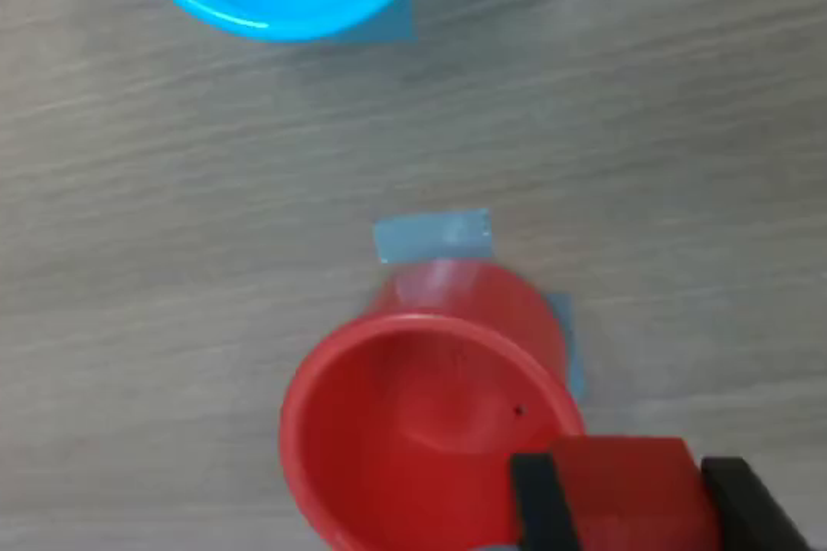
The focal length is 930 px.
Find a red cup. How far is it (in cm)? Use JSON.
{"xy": [409, 409], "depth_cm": 35.6}
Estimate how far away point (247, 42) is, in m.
0.336
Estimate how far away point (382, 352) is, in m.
0.345
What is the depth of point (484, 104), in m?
0.328
